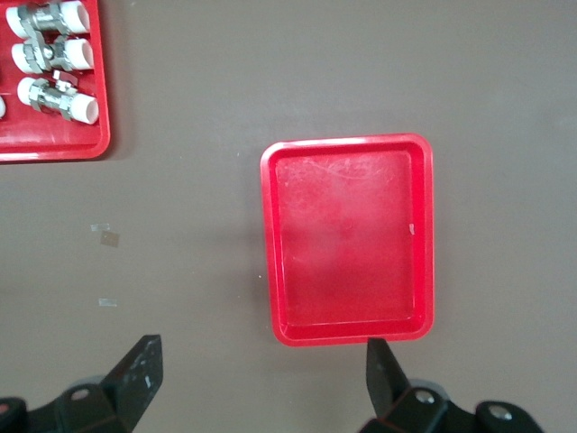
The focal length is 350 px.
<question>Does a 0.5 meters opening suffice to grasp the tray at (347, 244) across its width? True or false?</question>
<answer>true</answer>
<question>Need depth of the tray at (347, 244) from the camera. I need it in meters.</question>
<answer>0.578</answer>
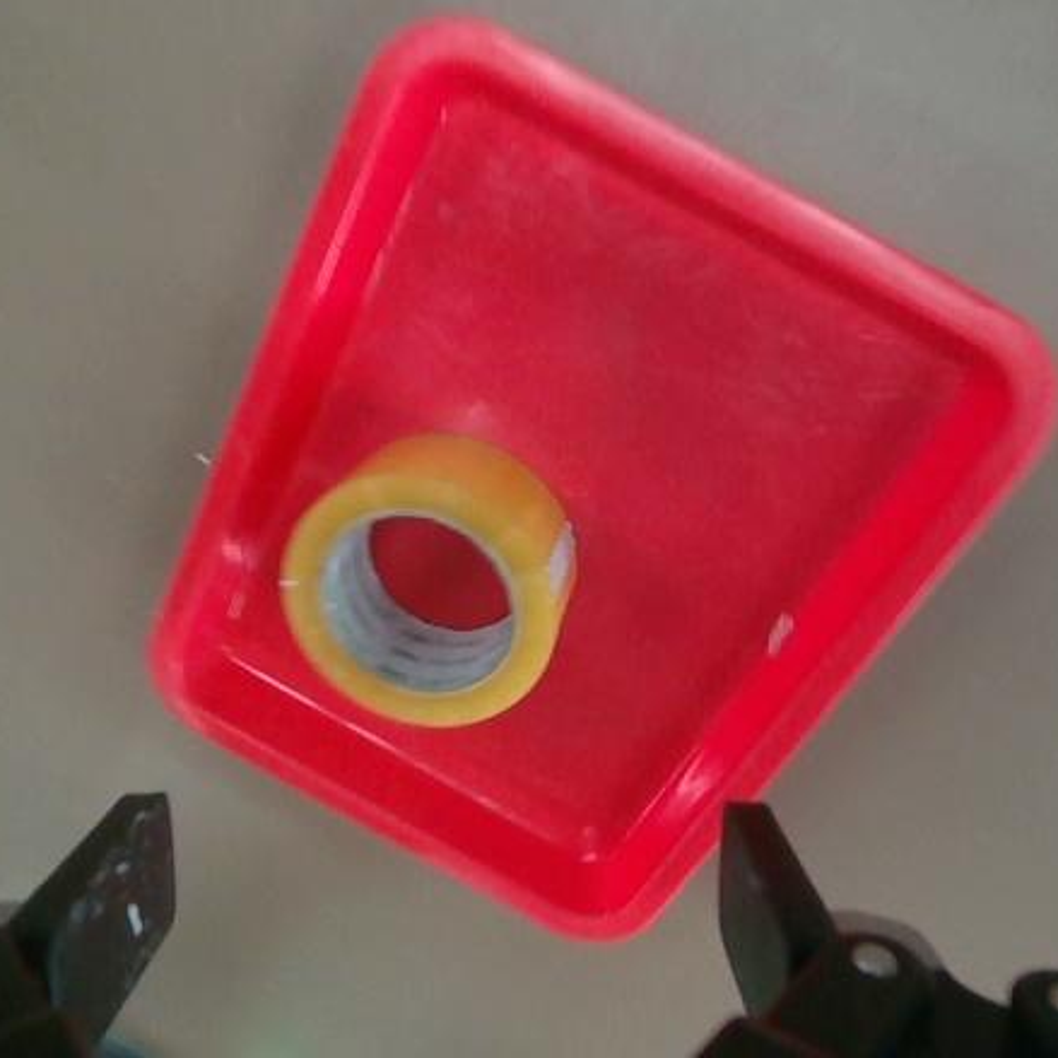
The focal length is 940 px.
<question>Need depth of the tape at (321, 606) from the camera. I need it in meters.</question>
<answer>0.380</answer>
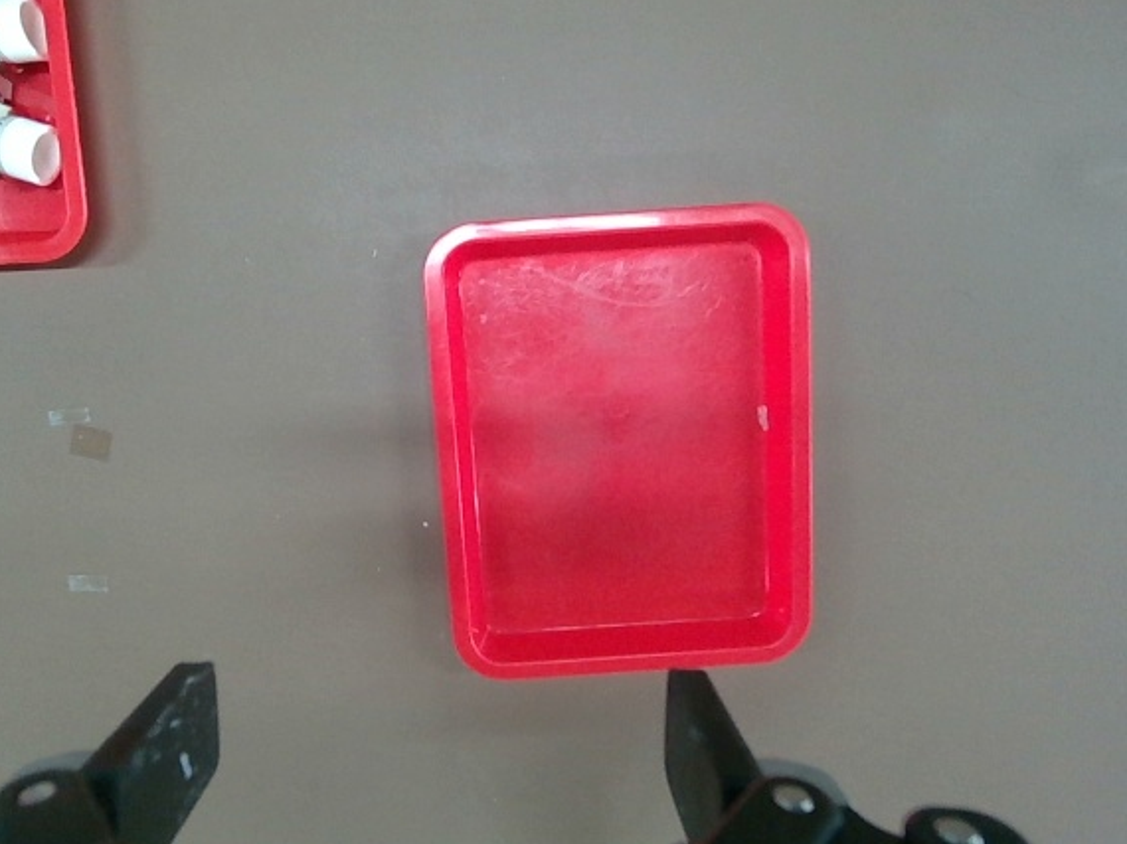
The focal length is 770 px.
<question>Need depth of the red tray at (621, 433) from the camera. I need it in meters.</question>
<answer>0.568</answer>
